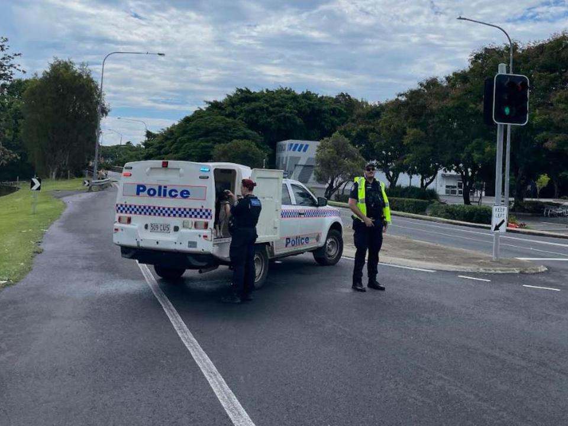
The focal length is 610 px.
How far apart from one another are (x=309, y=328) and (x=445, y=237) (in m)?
16.2

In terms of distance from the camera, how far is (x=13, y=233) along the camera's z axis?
62.8 ft

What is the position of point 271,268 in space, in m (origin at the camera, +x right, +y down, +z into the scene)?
(-0.24, 1.09, 12.01)

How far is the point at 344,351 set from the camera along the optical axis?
6445mm

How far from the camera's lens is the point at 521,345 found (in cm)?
676

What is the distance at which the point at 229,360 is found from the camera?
6.16 metres

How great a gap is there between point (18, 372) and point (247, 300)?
367cm

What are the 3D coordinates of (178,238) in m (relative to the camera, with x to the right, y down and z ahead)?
(-1.51, 0.36, 8.92)

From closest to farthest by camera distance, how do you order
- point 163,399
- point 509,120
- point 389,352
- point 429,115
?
point 163,399, point 389,352, point 509,120, point 429,115

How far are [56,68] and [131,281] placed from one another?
210 feet

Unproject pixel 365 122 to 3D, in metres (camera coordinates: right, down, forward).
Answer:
(8.36, -9.20, 62.04)

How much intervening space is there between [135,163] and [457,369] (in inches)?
226

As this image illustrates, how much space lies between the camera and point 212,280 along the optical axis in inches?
424

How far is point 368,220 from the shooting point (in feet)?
30.2

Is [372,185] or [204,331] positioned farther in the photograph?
[372,185]

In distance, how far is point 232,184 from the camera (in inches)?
386

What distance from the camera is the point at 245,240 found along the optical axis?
339 inches

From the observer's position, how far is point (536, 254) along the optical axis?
665 inches

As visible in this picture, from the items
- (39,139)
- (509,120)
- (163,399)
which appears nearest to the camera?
(163,399)

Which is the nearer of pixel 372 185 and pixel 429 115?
pixel 372 185

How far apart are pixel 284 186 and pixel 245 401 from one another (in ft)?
21.2

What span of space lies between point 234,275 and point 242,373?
306 centimetres
